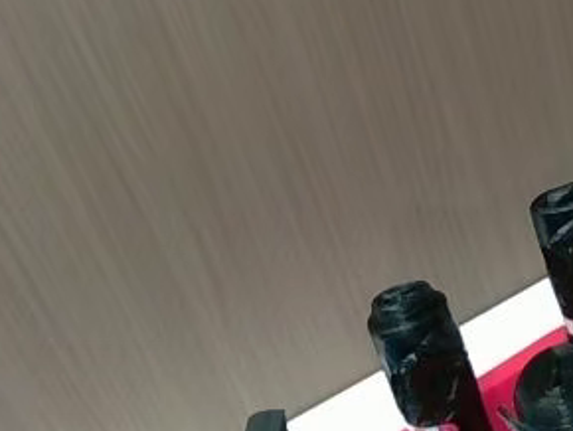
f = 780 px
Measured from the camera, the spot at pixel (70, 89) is 0.516 m away.
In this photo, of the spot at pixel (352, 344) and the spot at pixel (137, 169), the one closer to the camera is the spot at pixel (137, 169).
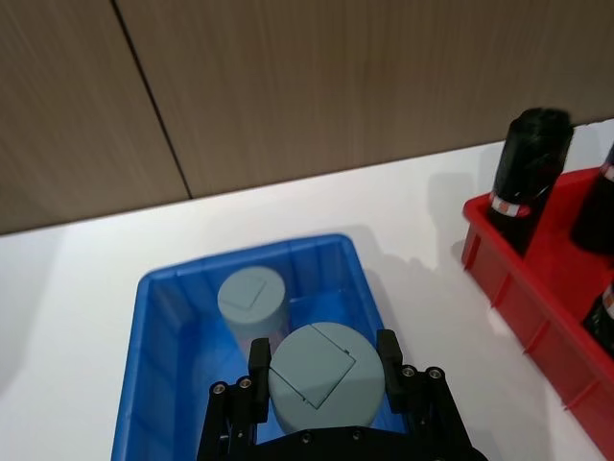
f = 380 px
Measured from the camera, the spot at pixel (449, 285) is 0.365 m away.
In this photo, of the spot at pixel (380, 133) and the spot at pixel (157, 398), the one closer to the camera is the spot at pixel (157, 398).
